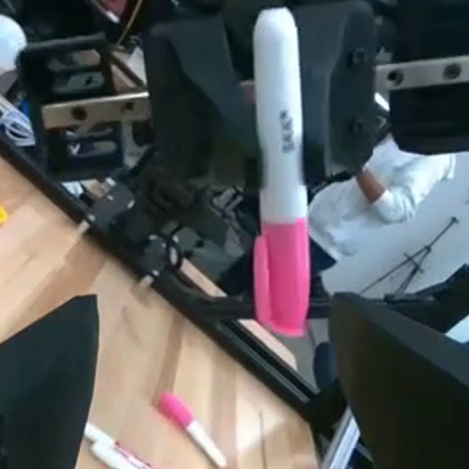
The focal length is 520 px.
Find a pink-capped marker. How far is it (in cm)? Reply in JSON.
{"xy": [174, 409], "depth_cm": 48.7}
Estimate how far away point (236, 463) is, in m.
0.51
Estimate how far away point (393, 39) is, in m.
0.20
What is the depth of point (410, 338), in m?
0.08
